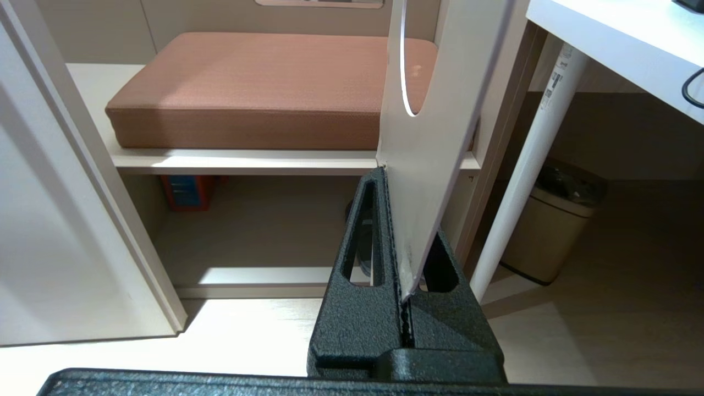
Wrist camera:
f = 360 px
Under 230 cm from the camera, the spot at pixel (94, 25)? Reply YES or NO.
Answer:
YES
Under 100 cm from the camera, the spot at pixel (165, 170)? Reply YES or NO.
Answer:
YES
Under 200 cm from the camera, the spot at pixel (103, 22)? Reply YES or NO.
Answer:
YES
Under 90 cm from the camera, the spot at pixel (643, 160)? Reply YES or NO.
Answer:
NO
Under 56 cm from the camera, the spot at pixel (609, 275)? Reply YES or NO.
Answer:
NO
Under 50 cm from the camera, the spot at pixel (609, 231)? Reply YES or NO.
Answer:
NO
